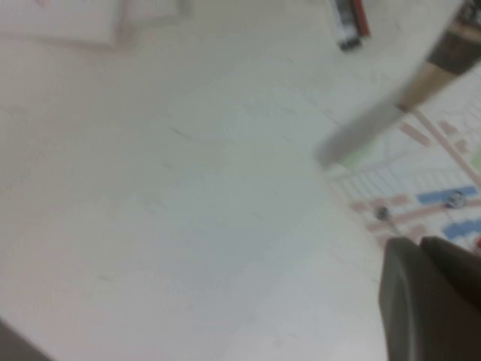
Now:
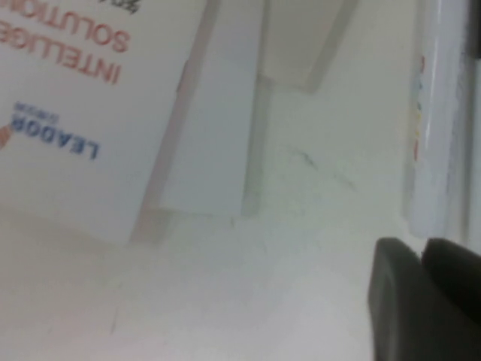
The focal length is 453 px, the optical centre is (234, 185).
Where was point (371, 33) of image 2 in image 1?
out of view
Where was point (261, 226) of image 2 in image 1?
[194, 26]
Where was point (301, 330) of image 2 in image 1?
[237, 99]
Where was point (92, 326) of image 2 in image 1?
[99, 126]
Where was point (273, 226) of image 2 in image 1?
[202, 24]
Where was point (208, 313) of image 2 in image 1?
[173, 100]
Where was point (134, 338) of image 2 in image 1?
[128, 130]
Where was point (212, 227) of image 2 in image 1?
[163, 35]
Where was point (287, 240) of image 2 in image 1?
[213, 32]
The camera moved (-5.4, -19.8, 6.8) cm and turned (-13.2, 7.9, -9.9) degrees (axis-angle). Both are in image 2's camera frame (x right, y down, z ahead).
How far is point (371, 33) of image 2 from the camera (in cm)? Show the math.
In image 1: out of view, so can't triangulate
Estimated depth ≈ 18.2 cm
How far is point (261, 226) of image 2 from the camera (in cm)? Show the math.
In image 1: (194, 26)
Lens distortion: small
Corrected for the turn = (194, 26) rotated by (13.2, -7.9, 9.9) degrees = (163, -120)
Shift in y = -120 - 226 = -346 px
Pixels from centre = -120 - 185 = -305 px
Depth = (focal length × move down - pixels from centre × move ahead) / shift = (453 × (-19.8) - (-305) × 6.8) / (-346) = (-8969.4 - (-2074)) / (-346) = -6895.4 / (-346) = 19.9 cm
